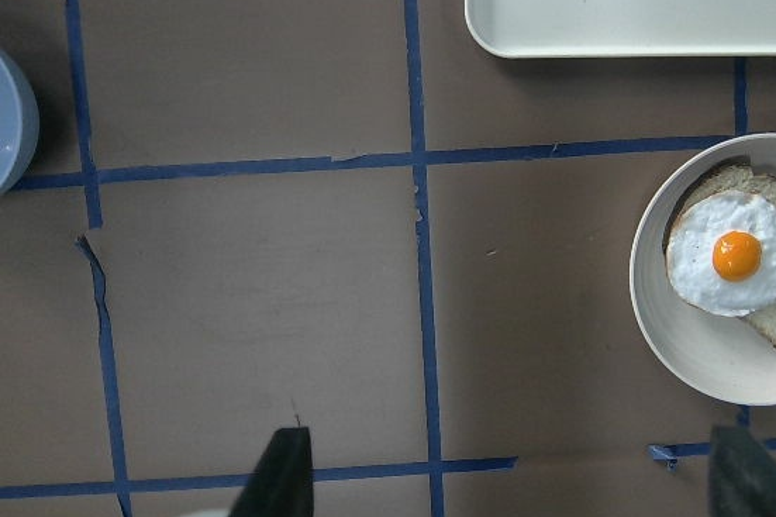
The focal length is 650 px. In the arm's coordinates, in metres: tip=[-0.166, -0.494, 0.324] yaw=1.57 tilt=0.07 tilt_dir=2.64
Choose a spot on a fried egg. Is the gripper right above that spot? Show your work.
Fried egg: at (730, 255)
Spot straight below the gripper: (459, 264)
Gap right in the image ≈ 0.188 m
Gap up in the image ≈ 0.007 m
Image right, in the arm's axes = (cos(yaw), sin(yaw)) = (cos(1.57), sin(1.57)) = (0.001, 1.000)
Image up, in the arm's axes = (-sin(yaw), cos(yaw)) = (-1.000, 0.001)
Move = gap right × image right + gap up × image up = 0.188 × (0.001, 1.000) + 0.007 × (-1.000, 0.001) = (-0.007, 0.188) m
Target = tip + move = (-0.166, -0.494) + (-0.007, 0.188) = (-0.173, -0.306) m
Distance to move = √((-0.007)² + 0.188²) = 0.188 m
Lined up (within 0.02 m)? 0.188 ≥ 0.02, so no
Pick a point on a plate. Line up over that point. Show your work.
Plate: at (714, 354)
Spot straight below the gripper: (459, 264)
Gap right in the image ≈ 0.191 m
Gap up in the image ≈ -0.072 m
Image right, in the arm's axes = (cos(yaw), sin(yaw)) = (cos(1.57), sin(1.57)) = (0.001, 1.000)
Image up, in the arm's axes = (-sin(yaw), cos(yaw)) = (-1.000, 0.001)
Move = gap right × image right + gap up × image up = 0.191 × (0.001, 1.000) + (-0.072) × (-1.000, 0.001) = (0.072, 0.191) m
Target = tip + move = (-0.166, -0.494) + (0.072, 0.191) = (-0.094, -0.303) m
Distance to move = √(0.072² + 0.191²) = 0.204 m
Lined up to begin with (within 0.02 m)? 0.204 ≥ 0.02, so no
